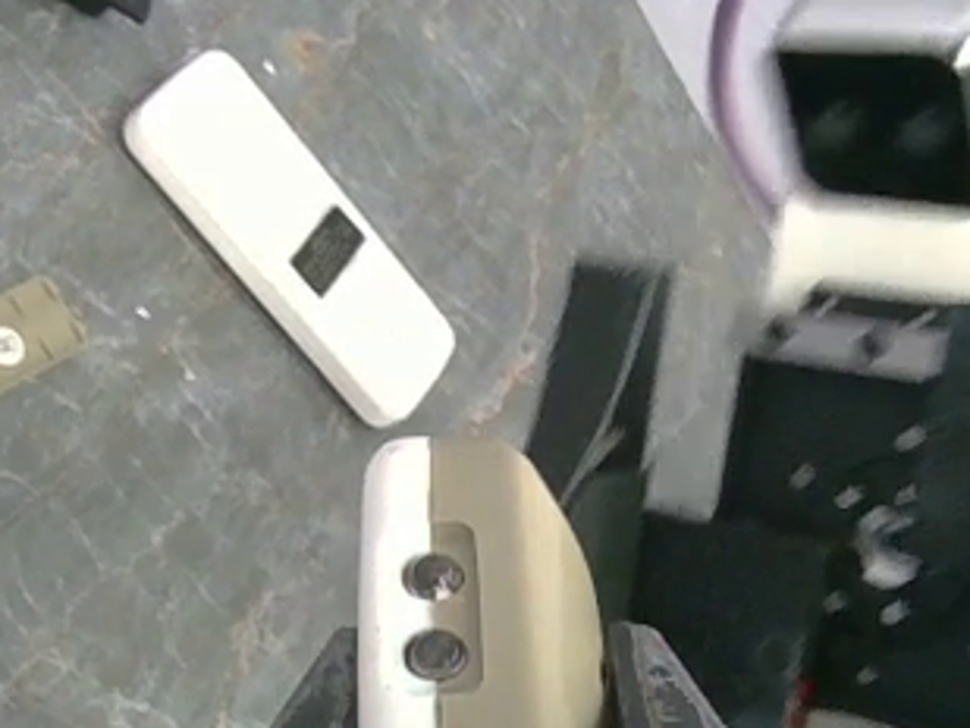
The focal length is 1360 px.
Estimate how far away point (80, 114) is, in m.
0.421
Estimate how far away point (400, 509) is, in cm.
11.9
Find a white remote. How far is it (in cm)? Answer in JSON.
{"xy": [215, 142], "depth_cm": 43.8}
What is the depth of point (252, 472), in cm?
43.4
